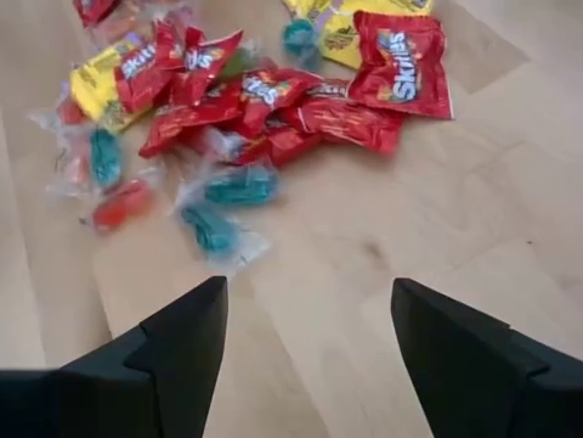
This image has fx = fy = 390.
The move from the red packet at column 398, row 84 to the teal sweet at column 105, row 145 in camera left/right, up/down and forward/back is 0.214 meters left, 0.032 meters down and 0.042 meters forward.
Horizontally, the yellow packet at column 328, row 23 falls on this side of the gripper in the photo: right
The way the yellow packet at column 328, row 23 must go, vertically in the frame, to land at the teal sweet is down.
